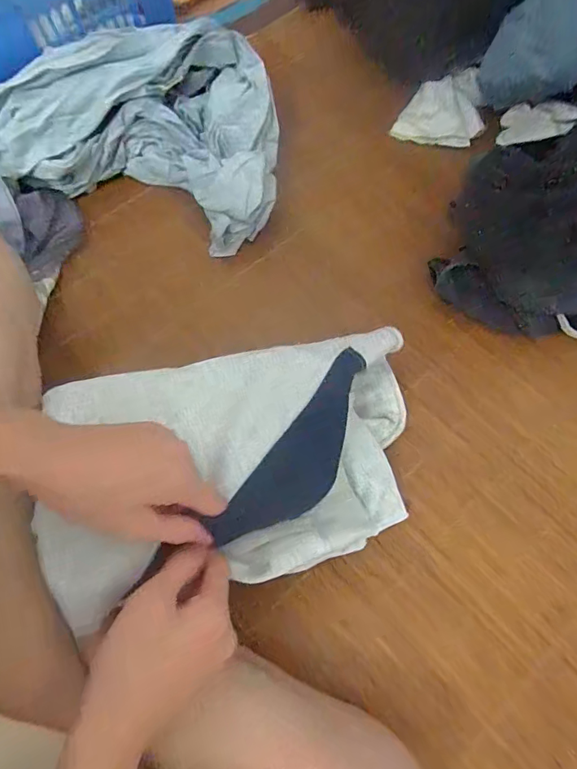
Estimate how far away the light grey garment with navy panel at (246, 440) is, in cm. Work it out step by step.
Opposite edges: (32, 520), (388, 459)
Physical size ≈ 32.3 cm
Apparent size = sqrt((388 - 32)^2 + (520 - 459)^2) = 361 px
Focal length ≈ 450 px
Distance from the camera = focal length * physical size / apparent size = 450 * 32.3 / 361 = 40.3 cm
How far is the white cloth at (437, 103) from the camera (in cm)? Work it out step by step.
Opposite edges: (391, 127), (484, 127)
Physical size ≈ 13.2 cm
Apparent size = 484 - 391 = 93 px
Distance from the camera = focal length * physical size / apparent size = 450 * 13.2 / 93 = 63.9 cm
